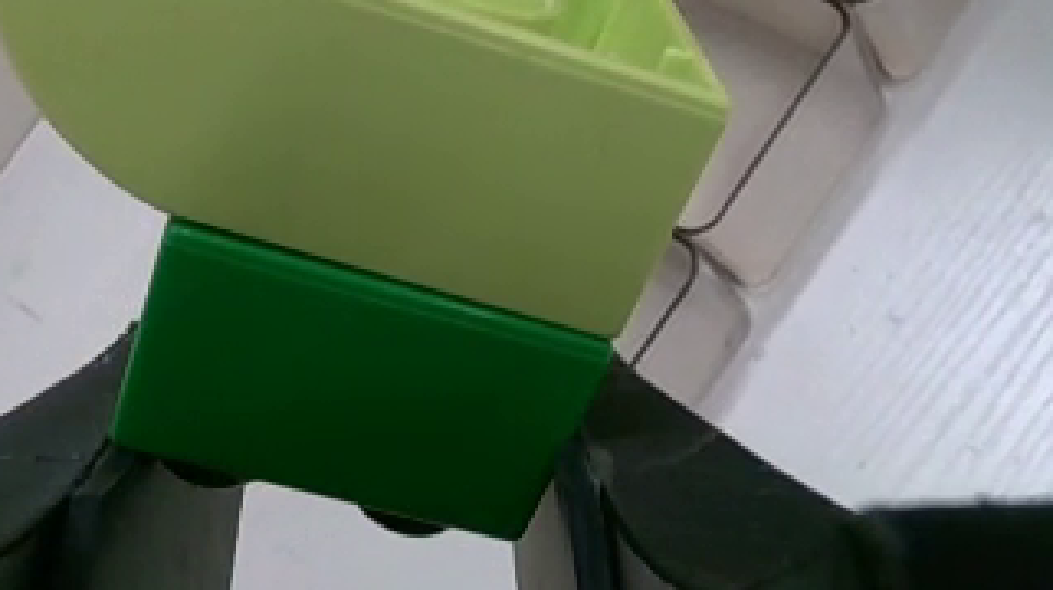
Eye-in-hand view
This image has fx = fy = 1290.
The yellow-green lego at pixel (339,57) is how far from the small green brick at pixel (290,368), in inches? Round it. 1
